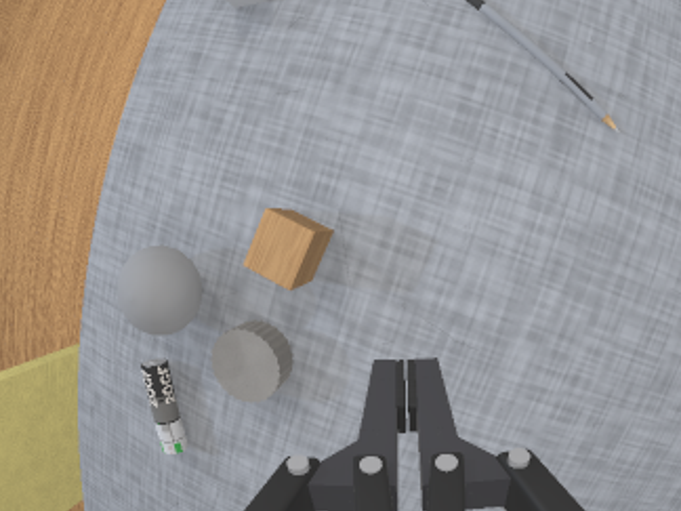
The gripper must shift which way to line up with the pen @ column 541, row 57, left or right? Right.
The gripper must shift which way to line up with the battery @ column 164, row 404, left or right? Left.
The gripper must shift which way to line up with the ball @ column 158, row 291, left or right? Left.
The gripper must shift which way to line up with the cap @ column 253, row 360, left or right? Left.
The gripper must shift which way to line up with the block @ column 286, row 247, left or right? Left.
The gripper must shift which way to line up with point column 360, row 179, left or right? Left.
